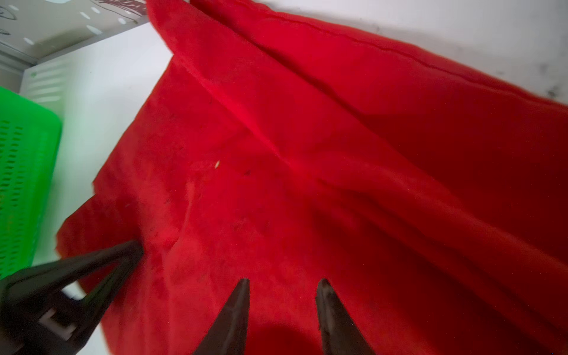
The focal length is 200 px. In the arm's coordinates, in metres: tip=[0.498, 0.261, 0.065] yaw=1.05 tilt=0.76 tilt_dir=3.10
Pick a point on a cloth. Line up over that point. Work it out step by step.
Cloth: at (316, 152)
Where the gripper would land: (302, 270)
Gap right in the picture ≈ 0.013 m
Gap up in the picture ≈ 0.068 m
Picture right, in the arm's axes = (cos(yaw), sin(yaw)) = (cos(1.05), sin(1.05)) = (0.498, 0.867)
Picture up, in the arm's axes = (-sin(yaw), cos(yaw)) = (-0.867, 0.498)
Move = gap right · picture right + gap up · picture up = 0.013 · (0.498, 0.867) + 0.068 · (-0.867, 0.498) = (-0.052, 0.045) m
New position = tip + move = (0.498, 0.261) + (-0.052, 0.045) = (0.446, 0.306) m
Length of the move = √((-0.052)² + 0.045²) = 0.069 m
Already lined up (within 0.02 m)? 0.069 ≥ 0.02, so no
